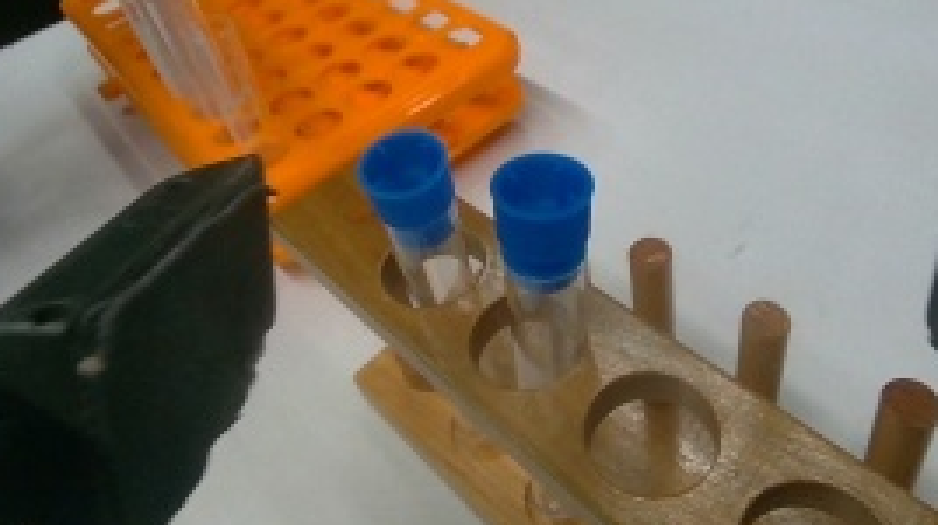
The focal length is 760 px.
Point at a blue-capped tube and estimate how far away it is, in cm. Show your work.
Position in the image: (544, 180)
Endpoints: (505, 271), (586, 271)
Size in the image = 586 − 505 = 81 px
Real size ≈ 1.3 cm
Distance = focal length × real size ÷ size in the image = 760 × 1.3 ÷ 81 = 12.2 cm
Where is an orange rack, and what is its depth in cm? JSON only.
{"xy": [372, 57], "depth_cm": 30.9}
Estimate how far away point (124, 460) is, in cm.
6.0
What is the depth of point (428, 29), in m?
0.316
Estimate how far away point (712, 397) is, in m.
0.131
